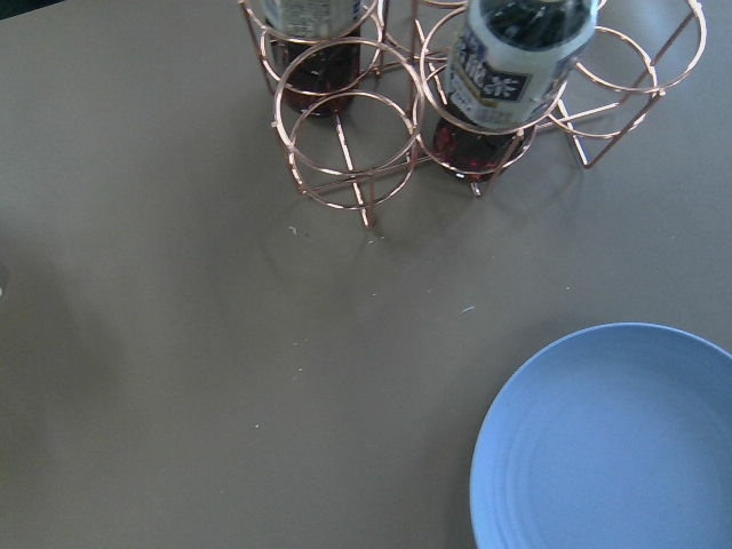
| distance from camera to the round blue plate at (618, 445) (inches) | 14.9 |
| Euclidean the round blue plate at (618, 445)–pixel (731, 104) (inches) | 11.5 |
| line length pixel (176, 357) to pixel (145, 317) (inches) | 1.5 |
| distance camera to pixel (7, 533) (inches) | 14.5 |
| depth to pixel (176, 357) (inches) | 15.4 |
| pixel (378, 114) depth (from camera) (inches) | 17.0 |
